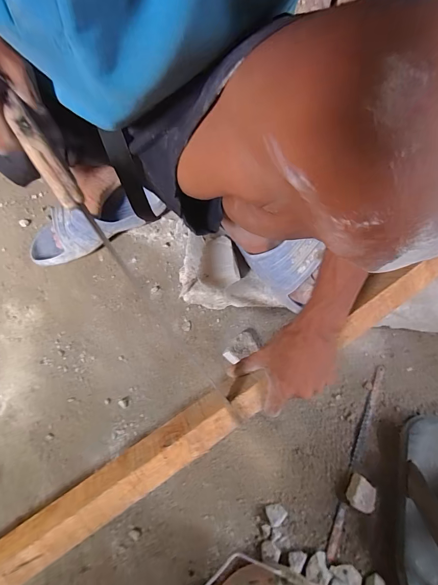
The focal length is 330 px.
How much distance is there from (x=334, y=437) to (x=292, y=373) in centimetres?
19.5

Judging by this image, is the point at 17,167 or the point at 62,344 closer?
the point at 17,167

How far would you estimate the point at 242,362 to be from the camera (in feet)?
1.474

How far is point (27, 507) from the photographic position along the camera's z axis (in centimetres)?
46.2

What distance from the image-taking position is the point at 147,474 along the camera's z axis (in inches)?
15.20

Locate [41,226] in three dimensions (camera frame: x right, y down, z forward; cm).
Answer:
(-35.8, -13.2, 65.5)

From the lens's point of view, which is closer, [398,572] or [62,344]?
[398,572]

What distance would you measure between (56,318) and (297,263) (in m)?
0.426

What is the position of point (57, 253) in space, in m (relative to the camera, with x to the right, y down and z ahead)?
(-0.295, -0.071, 0.595)

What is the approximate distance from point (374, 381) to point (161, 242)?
17.83 inches

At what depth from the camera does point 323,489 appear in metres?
0.475

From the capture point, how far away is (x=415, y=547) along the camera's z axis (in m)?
0.439

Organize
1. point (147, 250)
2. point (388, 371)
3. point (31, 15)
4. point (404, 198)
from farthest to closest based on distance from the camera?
1. point (147, 250)
2. point (388, 371)
3. point (31, 15)
4. point (404, 198)

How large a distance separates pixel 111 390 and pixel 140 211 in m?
0.292

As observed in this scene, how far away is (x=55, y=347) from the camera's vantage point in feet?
1.832

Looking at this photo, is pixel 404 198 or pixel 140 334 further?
pixel 140 334

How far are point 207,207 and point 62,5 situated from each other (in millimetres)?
269

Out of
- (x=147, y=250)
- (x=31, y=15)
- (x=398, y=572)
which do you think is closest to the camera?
(x=31, y=15)

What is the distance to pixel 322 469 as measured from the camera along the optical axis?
485 mm

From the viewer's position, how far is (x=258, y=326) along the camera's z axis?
22.45 inches

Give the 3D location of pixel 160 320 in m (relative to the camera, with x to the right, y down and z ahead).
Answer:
(-0.105, 0.050, 0.580)

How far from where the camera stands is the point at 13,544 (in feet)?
1.244
